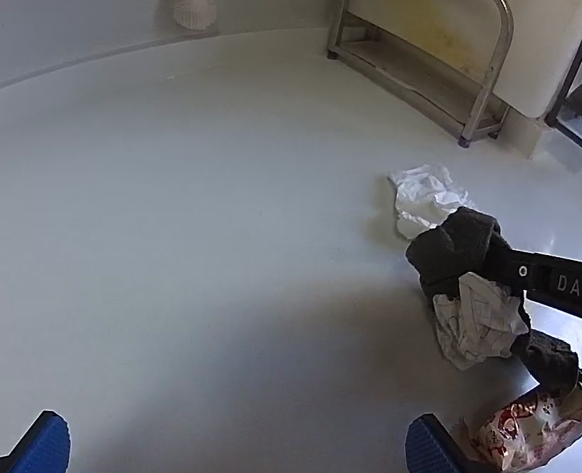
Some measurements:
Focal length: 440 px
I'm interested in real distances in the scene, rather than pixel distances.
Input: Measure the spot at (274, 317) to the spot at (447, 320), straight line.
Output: 9.9 centimetres
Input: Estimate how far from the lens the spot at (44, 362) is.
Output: 19.3 centimetres
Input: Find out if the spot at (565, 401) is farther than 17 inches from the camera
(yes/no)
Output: no
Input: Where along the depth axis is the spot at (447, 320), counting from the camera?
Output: 23.1 centimetres
